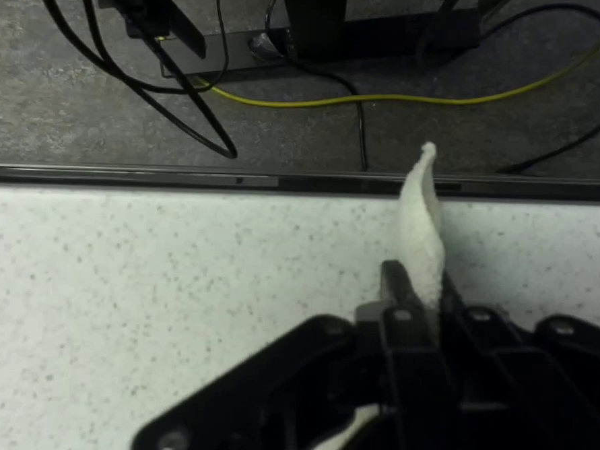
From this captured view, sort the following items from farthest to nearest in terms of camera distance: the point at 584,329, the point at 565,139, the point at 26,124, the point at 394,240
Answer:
the point at 26,124, the point at 565,139, the point at 394,240, the point at 584,329

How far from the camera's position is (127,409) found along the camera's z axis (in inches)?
7.41

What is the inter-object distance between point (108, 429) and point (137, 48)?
3.336ft

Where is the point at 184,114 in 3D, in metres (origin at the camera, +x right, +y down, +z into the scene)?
(-0.249, -0.239, 1.080)

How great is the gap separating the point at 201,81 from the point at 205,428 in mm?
1026

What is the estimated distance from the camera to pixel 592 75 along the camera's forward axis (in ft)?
3.323

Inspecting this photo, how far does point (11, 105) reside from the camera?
1105 millimetres

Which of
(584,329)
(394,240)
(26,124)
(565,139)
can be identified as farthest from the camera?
(26,124)

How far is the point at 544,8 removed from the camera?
3.280ft

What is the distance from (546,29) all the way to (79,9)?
3.201 feet

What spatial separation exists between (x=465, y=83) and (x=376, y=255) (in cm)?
95.6

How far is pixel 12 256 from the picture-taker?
18.4 cm

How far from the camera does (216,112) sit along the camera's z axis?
1.066 metres

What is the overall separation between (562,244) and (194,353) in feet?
0.453

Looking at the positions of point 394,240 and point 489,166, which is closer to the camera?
point 394,240

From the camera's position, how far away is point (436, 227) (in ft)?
0.531

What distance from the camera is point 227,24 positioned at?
3.408ft

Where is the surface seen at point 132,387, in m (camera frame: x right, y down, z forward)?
(-0.063, 0.061, 0.187)

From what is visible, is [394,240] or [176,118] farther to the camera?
[176,118]

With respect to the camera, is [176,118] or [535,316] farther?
[176,118]

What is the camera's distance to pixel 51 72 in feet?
3.560

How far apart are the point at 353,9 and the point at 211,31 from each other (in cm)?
30.0

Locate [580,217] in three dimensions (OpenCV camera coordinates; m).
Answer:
(0.098, -0.003, 0.170)
